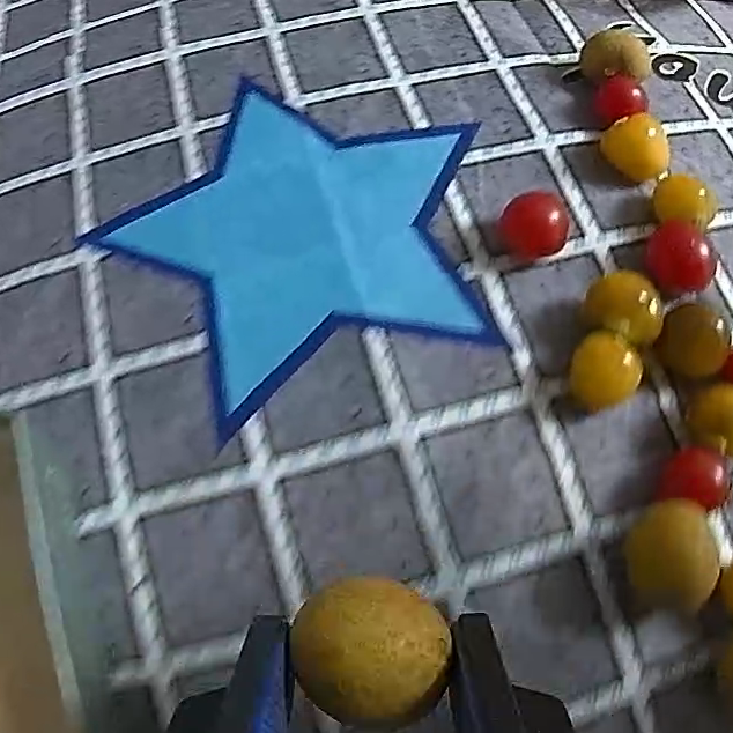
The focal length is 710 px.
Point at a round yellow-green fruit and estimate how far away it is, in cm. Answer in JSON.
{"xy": [367, 645], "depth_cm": 10.5}
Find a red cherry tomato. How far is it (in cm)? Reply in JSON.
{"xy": [682, 259], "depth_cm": 18.8}
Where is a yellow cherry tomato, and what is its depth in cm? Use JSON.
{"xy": [624, 301], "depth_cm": 18.0}
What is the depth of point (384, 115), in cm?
22.2
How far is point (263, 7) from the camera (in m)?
0.240
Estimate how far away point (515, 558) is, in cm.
17.7
